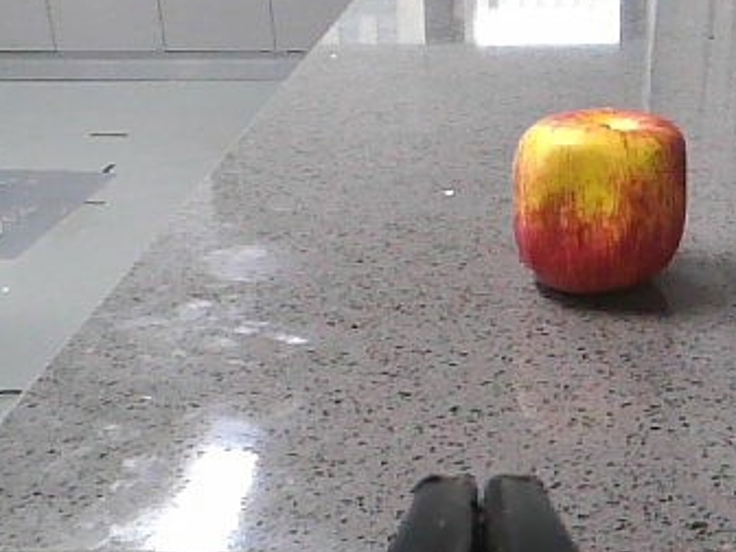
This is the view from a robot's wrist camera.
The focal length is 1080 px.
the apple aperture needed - 65 millimetres.
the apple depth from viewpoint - 391 millimetres.
